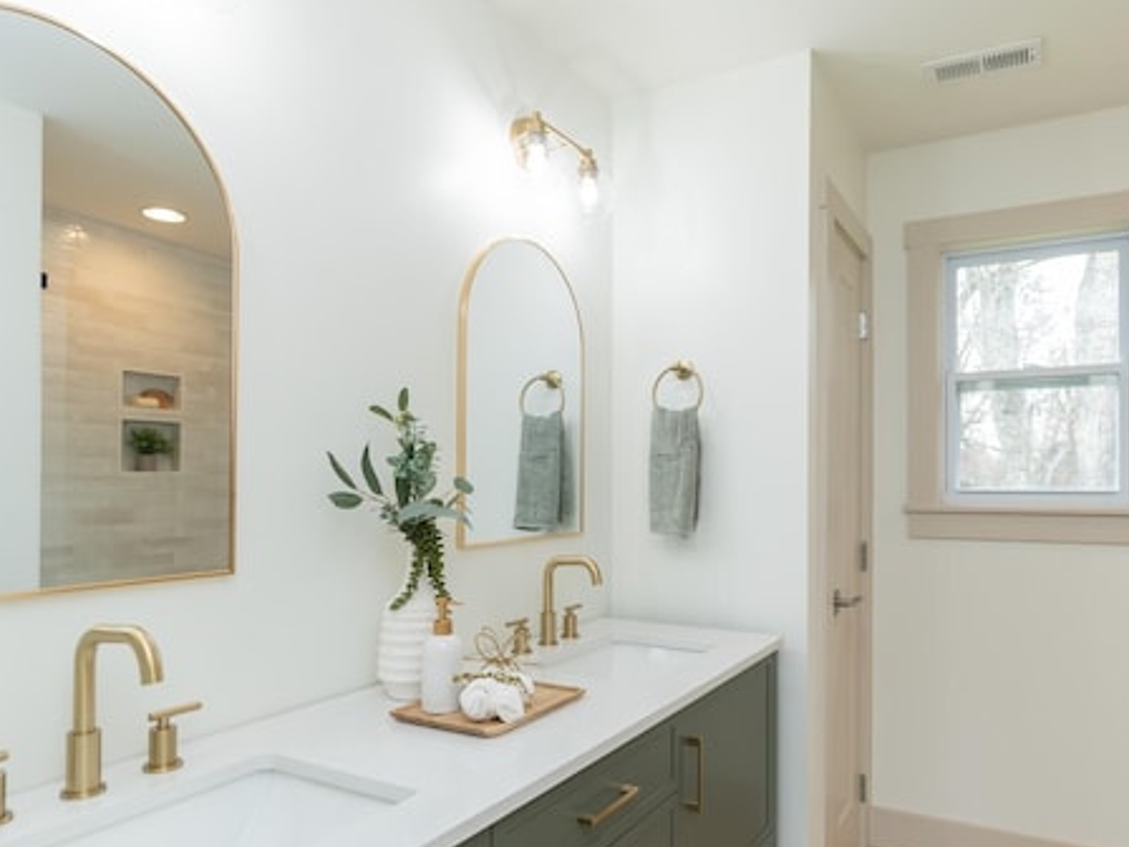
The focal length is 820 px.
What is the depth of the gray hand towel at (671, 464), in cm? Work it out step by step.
Opposite edges: (677, 408), (672, 537)
Real span ≈ 37.4 cm
Span in pixels = sqrt((677 - 672)^2 + (537 - 408)^2) = 129 px
Depth = focal length * real span / span in pixels = 820 * 37.4 / 129 = 237.7 cm
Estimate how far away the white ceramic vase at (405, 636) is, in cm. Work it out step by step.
Opposite edges: (421, 585), (397, 702)
Real span ≈ 23.2 cm
Span in pixels = sqrt((421 - 397)^2 + (702 - 585)^2) = 119 px
Depth = focal length * real span / span in pixels = 820 * 23.2 / 119 = 159.9 cm
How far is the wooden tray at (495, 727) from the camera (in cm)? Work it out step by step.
Opposite edges: (397, 721), (585, 690)
Real span ≈ 33.6 cm
Span in pixels = sqrt((585 - 397)^2 + (721 - 690)^2) = 191 px
Depth = focal length * real span / span in pixels = 820 * 33.6 / 191 = 144.3 cm
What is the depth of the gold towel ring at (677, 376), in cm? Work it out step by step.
Opposite edges: (652, 386), (704, 386)
Real span ≈ 15.6 cm
Span in pixels = 704 - 652 = 52 px
Depth = focal length * real span / span in pixels = 820 * 15.6 / 52 = 246.0 cm
